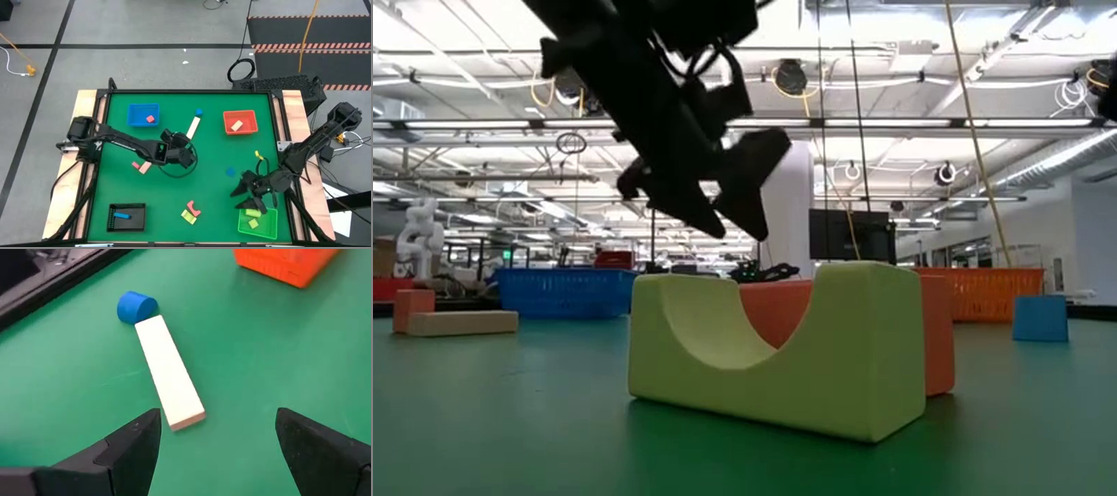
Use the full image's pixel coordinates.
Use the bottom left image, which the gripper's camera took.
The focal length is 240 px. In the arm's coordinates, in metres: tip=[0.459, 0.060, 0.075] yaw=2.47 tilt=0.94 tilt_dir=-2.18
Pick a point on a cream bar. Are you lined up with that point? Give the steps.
Cream bar: at (169, 372)
Going straight down, the gripper lands at: (219, 466)
Gap right in the image ≈ -0.039 m
Gap up in the image ≈ 0.079 m
Image right, in the arm's axes = (cos(yaw), sin(yaw)) = (cos(2.47), sin(2.47)) = (-0.783, 0.622)
Image up, in the arm's axes = (-sin(yaw), cos(yaw)) = (-0.622, -0.783)
Move = gap right * image right + gap up * image up = -0.039 * (-0.783, 0.622) + 0.079 * (-0.622, -0.783) = (-0.019, -0.086) m
New position = tip + move = (0.459, 0.060) + (-0.019, -0.086) = (0.440, -0.026) m
Distance to move = sqrt((-0.019)^2 + (-0.086)^2) = 0.088 m
Lined up (within 0.02 m)? 0.088 >= 0.02, so no
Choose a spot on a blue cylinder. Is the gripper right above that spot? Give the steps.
Blue cylinder: at (136, 306)
Going straight down, the gripper lands at: (219, 466)
Gap right in the image ≈ -0.080 m
Gap up in the image ≈ 0.160 m
Image right, in the arm's axes = (cos(yaw), sin(yaw)) = (cos(2.47), sin(2.47)) = (-0.783, 0.622)
Image up, in the arm's axes = (-sin(yaw), cos(yaw)) = (-0.622, -0.783)
Move = gap right * image right + gap up * image up = -0.080 * (-0.783, 0.622) + 0.160 * (-0.622, -0.783) = (-0.037, -0.175) m
New position = tip + move = (0.459, 0.060) + (-0.037, -0.175) = (0.422, -0.115) m
Distance to move = sqrt((-0.037)^2 + (-0.175)^2) = 0.179 m
Lined up (within 0.02 m)? 0.179 >= 0.02, so no
